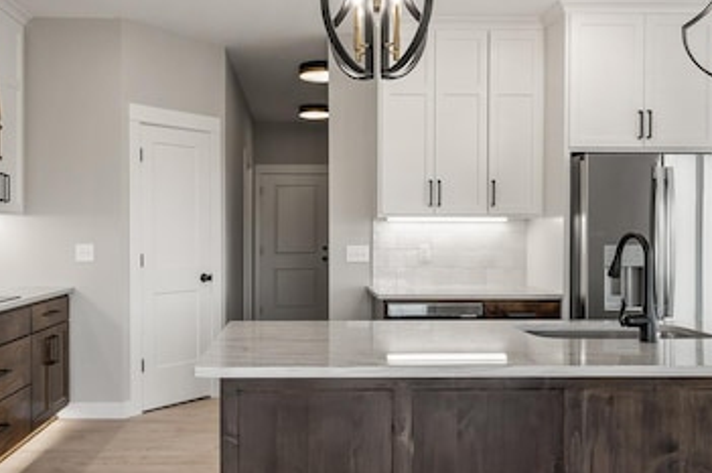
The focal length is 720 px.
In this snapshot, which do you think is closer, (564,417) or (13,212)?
(564,417)

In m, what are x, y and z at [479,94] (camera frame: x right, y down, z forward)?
(0.81, -0.93, 4.83)

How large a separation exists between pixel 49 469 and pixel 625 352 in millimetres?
2897

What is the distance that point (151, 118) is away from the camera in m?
4.87

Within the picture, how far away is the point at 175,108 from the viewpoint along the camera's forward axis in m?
5.06

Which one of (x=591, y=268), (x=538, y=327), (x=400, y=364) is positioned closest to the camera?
(x=400, y=364)

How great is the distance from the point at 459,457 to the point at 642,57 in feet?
10.7

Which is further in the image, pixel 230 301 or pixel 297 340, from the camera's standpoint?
pixel 230 301

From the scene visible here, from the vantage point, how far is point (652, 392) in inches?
92.1

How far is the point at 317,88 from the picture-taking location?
6.97 meters

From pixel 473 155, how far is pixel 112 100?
2.41 meters

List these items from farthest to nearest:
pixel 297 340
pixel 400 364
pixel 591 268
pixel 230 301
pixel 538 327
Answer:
1. pixel 230 301
2. pixel 591 268
3. pixel 538 327
4. pixel 297 340
5. pixel 400 364

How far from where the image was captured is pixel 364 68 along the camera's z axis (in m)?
2.57

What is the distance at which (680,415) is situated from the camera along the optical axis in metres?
2.35

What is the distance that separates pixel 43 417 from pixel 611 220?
353 cm

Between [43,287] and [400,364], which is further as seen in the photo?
[43,287]

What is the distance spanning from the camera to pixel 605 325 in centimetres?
316

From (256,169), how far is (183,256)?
3434mm

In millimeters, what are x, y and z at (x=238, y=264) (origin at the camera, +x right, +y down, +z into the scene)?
(-1140, 275, 6889)

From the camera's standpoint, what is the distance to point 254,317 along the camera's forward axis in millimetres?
8084

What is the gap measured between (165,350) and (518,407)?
3.29m

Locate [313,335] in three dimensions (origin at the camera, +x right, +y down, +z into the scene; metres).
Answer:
(-0.16, 0.37, 2.65)

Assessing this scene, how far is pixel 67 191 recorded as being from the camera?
468 cm
